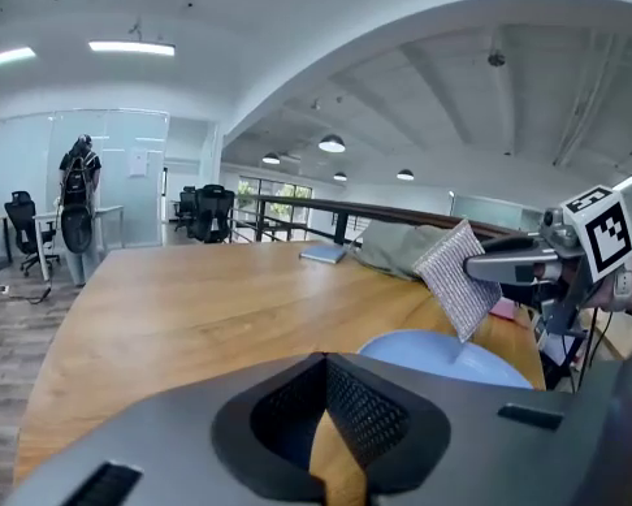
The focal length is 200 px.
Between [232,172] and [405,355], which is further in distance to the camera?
[232,172]

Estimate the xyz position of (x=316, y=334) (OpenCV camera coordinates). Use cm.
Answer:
(0.0, 12.8, 29.1)

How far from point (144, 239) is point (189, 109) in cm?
239.3

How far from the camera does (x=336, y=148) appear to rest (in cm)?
349.3

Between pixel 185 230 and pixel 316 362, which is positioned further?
pixel 185 230

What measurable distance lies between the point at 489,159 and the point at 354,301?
20.539ft

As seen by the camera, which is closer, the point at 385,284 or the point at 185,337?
the point at 185,337

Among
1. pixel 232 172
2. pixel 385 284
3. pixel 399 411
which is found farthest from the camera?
pixel 232 172

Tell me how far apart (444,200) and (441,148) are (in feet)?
4.914

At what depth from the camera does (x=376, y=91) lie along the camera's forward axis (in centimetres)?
303.8

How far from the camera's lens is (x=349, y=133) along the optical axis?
4.784m

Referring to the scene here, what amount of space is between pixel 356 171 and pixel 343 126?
163.0 cm

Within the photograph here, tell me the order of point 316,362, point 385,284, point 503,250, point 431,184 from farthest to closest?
point 431,184 > point 385,284 > point 503,250 > point 316,362

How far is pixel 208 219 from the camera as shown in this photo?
2.309 m

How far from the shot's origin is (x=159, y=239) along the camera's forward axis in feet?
9.974

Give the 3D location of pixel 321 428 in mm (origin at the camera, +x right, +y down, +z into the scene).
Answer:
(3, 166, 147)

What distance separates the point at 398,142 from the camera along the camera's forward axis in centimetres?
472.6

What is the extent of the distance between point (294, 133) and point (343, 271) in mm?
5797

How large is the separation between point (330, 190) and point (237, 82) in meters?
4.167

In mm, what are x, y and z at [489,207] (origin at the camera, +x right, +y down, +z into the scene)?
(4898, -1328, 4322)

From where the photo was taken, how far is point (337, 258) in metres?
0.701

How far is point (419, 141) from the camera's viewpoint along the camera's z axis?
175.77 inches

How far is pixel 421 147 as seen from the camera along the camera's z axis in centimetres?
476.2
